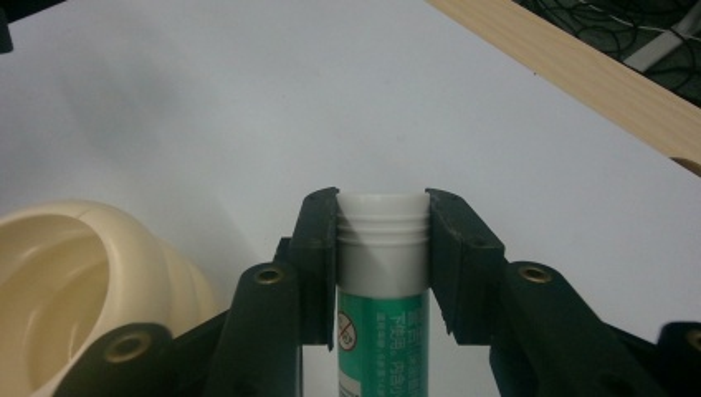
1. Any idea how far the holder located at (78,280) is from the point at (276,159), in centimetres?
14.9 centimetres
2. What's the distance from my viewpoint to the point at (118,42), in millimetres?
366 millimetres
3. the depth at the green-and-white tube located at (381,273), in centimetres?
8.9 centimetres
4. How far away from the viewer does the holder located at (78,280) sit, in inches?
7.6 inches
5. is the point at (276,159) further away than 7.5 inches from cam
yes
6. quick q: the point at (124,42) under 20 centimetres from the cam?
no
